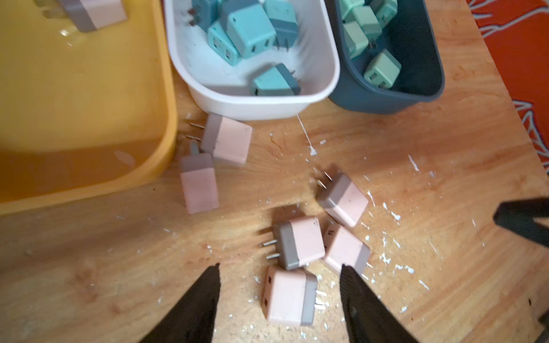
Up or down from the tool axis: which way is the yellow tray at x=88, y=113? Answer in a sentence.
In the gripper frame, pointing straight at the yellow tray at x=88, y=113 requires the gripper to move up.
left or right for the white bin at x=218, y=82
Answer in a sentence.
Relative to the gripper, the white bin at x=218, y=82 is on the left.
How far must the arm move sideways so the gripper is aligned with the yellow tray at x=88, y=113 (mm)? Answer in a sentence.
The horizontal offset in the image from the tool tip to the yellow tray at x=88, y=113 is 174 millimeters to the left.
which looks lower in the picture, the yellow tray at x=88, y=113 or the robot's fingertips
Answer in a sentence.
In the picture, the robot's fingertips appear lower than the yellow tray at x=88, y=113.
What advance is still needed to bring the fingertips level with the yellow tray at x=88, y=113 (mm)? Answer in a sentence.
In the gripper's forward direction, the gap from the tips to the yellow tray at x=88, y=113 measures 116 millimeters.
